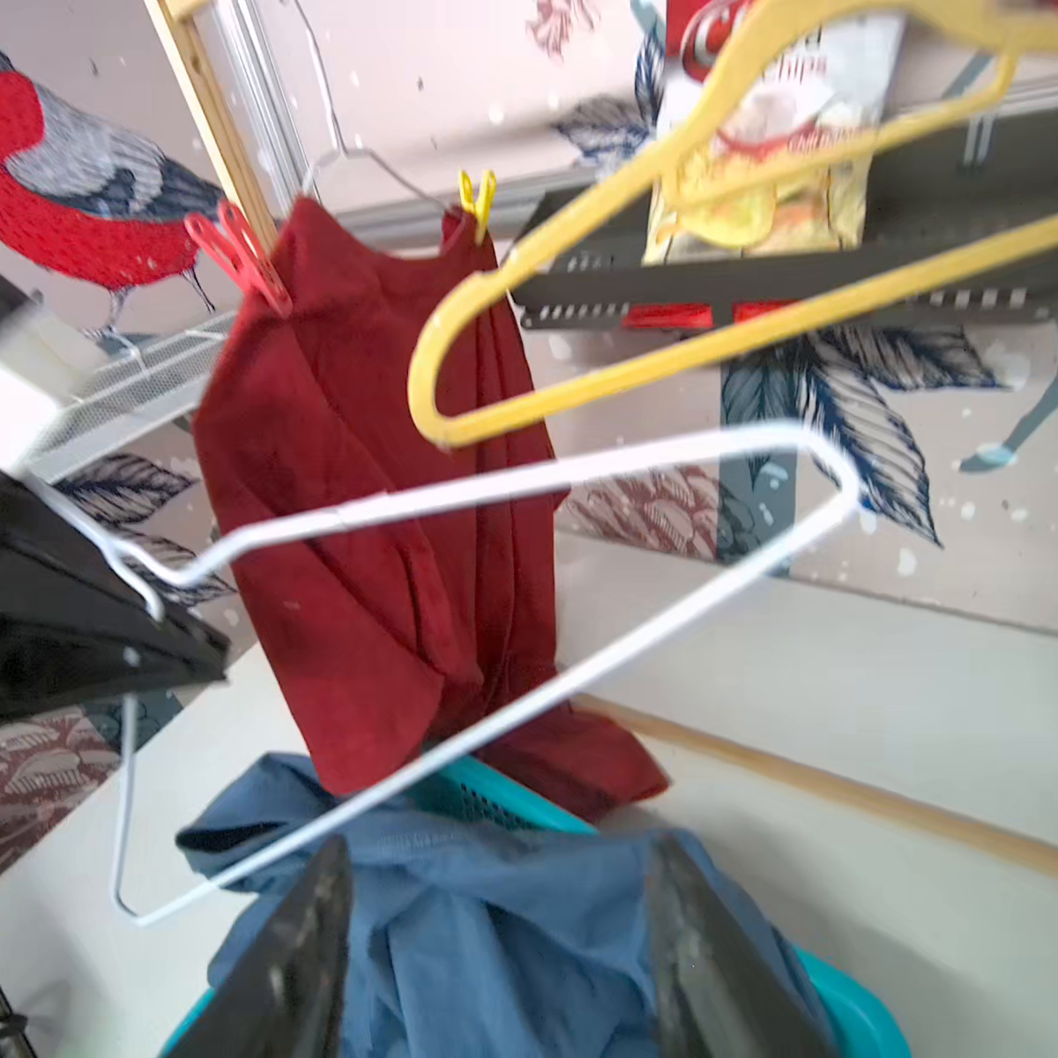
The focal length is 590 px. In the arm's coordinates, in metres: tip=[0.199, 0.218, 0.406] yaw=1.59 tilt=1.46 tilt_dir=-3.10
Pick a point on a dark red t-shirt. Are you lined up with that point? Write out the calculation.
Dark red t-shirt: pixel (404, 619)
Where the gripper would land if lowered straight down: below the image
Error right in the image ≈ -0.086 m
Error up in the image ≈ 0.226 m
Image right, in the arm's axes = (cos(yaw), sin(yaw)) = (cos(1.59), sin(1.59)) = (-0.019, 1.000)
Image up, in the arm's axes = (-sin(yaw), cos(yaw)) = (-1.000, -0.019)
Move = error right × image right + error up × image up = -0.086 × (-0.019, 1.000) + 0.226 × (-1.000, -0.019) = (-0.224, -0.090) m
New position = tip + move = (0.199, 0.218) + (-0.224, -0.090) = (-0.025, 0.128) m
Length of the move = √((-0.224)² + (-0.090)²) = 0.241 m
Lined up (within 0.02 m)? 0.241 ≥ 0.02, so no
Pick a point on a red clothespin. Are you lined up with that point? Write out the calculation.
Red clothespin: pixel (234, 248)
Where the gripper would land if lowered straight down: below the image
Error right in the image ≈ -0.124 m
Error up in the image ≈ 0.267 m
Image right, in the arm's axes = (cos(yaw), sin(yaw)) = (cos(1.59), sin(1.59)) = (-0.019, 1.000)
Image up, in the arm's axes = (-sin(yaw), cos(yaw)) = (-1.000, -0.019)
Move = error right × image right + error up × image up = -0.124 × (-0.019, 1.000) + 0.267 × (-1.000, -0.019) = (-0.265, -0.129) m
New position = tip + move = (0.199, 0.218) + (-0.265, -0.129) = (-0.066, 0.089) m
Length of the move = √((-0.265)² + (-0.129)²) = 0.295 m
Lined up (within 0.02 m)? 0.295 ≥ 0.02, so no
